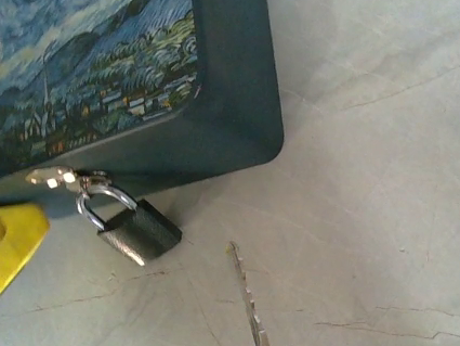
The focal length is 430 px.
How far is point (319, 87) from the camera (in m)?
0.202
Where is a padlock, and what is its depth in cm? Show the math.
Location: (141, 233)
Edge pixels: (108, 242), (143, 200)
Apparent size = √((143 - 108)² + (242 - 200)²) = 55 px
Physical size ≈ 2.7 cm
Distance = focal length · physical size / apparent size = 430 · 2.7 / 55 = 21.1 cm
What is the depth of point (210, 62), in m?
0.141
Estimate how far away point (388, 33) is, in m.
0.191
